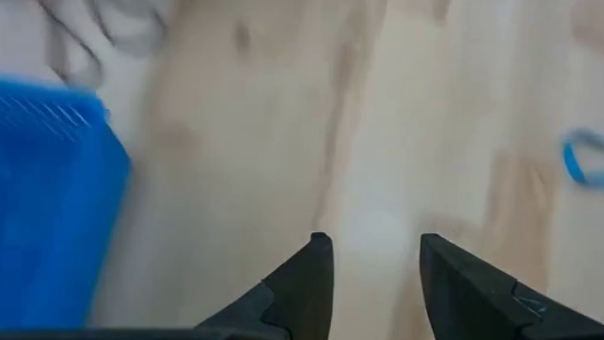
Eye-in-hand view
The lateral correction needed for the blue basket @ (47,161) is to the left.
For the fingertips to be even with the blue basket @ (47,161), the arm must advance 11 cm.
